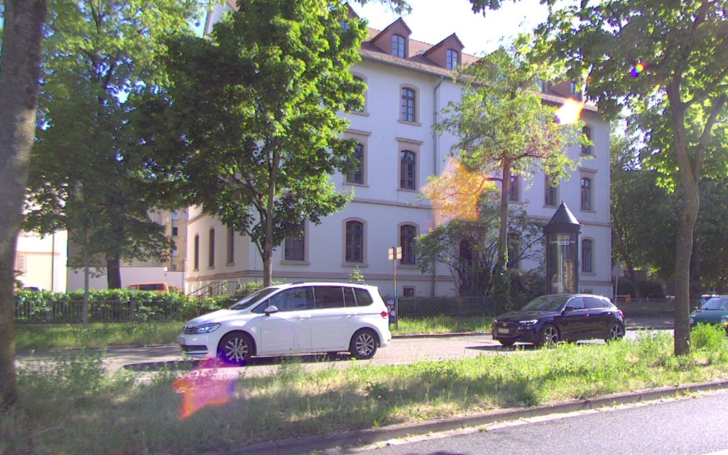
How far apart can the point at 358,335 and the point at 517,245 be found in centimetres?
2175

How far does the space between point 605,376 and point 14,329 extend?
22.0 ft

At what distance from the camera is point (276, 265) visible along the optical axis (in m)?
28.1

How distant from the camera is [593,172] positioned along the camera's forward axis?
40.2 meters

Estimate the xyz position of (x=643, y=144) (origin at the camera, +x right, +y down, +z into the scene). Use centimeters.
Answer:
(481, -136, 983)

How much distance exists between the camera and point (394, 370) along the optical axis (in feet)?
25.8

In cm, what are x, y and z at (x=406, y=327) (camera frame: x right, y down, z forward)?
(150, 346, 1984)

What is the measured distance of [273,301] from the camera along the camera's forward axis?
10.9 meters

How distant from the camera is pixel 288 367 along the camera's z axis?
23.0ft

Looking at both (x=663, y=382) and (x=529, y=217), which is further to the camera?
(x=529, y=217)

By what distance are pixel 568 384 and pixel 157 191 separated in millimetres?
15130

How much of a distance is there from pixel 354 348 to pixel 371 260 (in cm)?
1906

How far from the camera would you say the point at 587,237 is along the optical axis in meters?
39.5

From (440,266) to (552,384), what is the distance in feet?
83.9

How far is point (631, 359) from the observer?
9.59 meters

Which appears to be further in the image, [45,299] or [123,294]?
[123,294]

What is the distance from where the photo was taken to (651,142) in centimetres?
981

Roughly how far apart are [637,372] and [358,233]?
23.3 metres

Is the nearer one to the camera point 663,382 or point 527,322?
point 663,382

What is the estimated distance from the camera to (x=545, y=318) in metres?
14.6

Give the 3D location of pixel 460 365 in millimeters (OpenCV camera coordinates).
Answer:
(1404, 1945, 8055)

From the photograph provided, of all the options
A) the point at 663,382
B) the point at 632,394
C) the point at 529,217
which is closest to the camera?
the point at 632,394

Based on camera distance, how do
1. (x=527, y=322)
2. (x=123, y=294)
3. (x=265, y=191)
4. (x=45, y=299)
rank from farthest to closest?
(x=123, y=294), (x=45, y=299), (x=265, y=191), (x=527, y=322)
